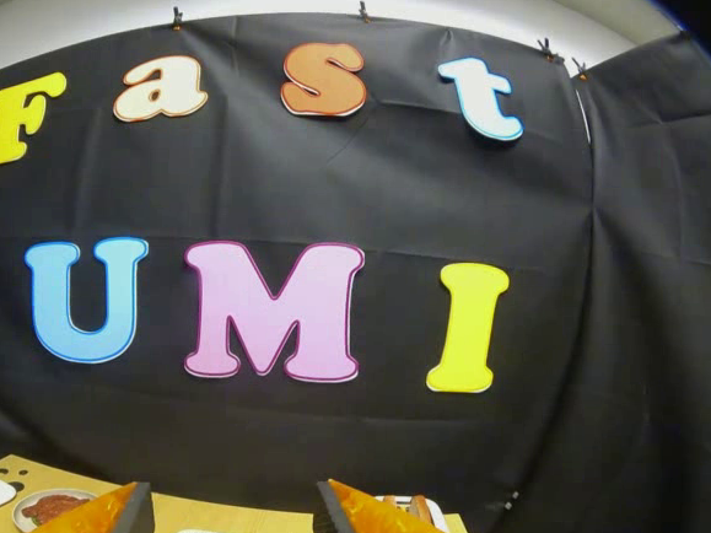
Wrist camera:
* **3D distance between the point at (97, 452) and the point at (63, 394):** 19.2 cm
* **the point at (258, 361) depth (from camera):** 78.1 cm
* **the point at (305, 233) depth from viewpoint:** 80.3 cm
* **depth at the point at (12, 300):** 72.0 cm
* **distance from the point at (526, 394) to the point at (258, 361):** 62.8 cm
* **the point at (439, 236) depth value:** 83.4 cm
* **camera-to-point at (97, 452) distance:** 72.7 cm
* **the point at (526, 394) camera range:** 85.2 cm
